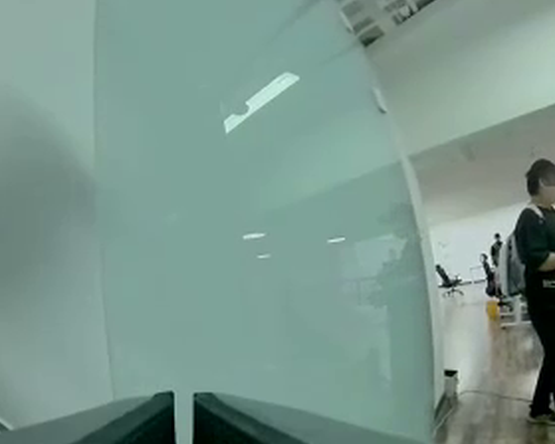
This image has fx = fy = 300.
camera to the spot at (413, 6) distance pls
236.7 cm.
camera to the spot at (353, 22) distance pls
241.2 cm.
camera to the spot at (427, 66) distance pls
248.6 cm.
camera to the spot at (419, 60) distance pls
251.7 cm.
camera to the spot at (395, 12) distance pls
238.9 cm.
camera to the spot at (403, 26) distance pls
255.5 cm.
